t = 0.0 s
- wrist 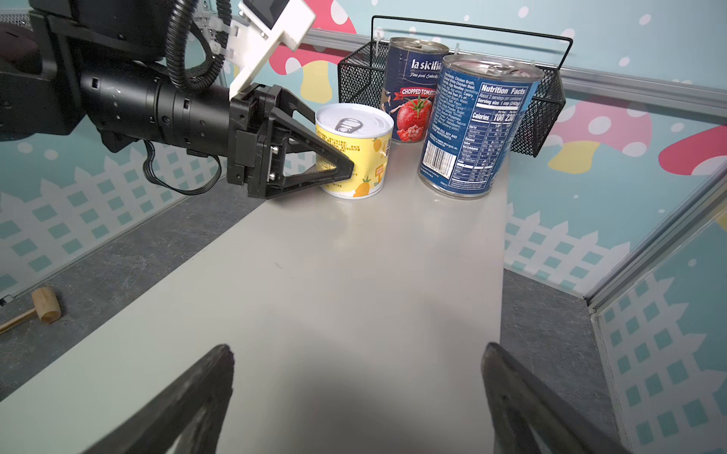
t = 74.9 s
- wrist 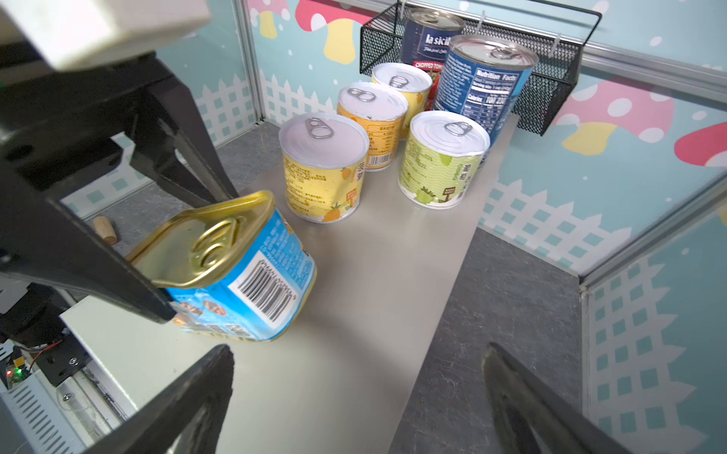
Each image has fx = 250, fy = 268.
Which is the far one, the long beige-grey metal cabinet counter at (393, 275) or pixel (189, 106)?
The long beige-grey metal cabinet counter at (393, 275)

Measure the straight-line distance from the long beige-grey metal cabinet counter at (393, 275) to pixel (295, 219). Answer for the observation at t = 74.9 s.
Around 3.9 inches

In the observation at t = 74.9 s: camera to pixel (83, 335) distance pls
Around 6.2 inches

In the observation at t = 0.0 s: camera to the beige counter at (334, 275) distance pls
Around 7.2 inches

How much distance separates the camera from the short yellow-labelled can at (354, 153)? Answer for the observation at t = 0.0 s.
Around 8.9 inches

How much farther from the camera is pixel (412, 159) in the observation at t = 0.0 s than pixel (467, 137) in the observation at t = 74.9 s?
3.5 inches

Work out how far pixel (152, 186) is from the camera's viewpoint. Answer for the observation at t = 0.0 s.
Around 30.0 inches

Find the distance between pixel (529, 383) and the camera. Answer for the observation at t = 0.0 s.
Around 2.8 inches

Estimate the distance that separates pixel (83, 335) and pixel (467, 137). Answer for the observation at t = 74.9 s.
Around 12.5 inches

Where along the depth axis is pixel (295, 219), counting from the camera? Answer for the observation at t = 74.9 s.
Around 9.2 inches

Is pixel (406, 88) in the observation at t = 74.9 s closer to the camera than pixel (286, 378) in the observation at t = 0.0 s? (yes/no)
No

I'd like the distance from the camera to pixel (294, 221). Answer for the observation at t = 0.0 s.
Around 8.7 inches

